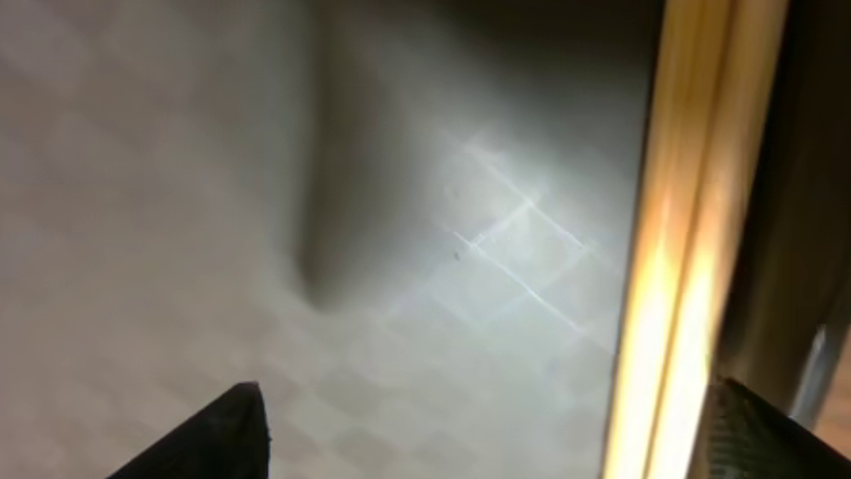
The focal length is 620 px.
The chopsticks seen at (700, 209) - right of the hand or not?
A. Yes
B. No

A

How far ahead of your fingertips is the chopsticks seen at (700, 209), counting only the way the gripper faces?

1.0cm.

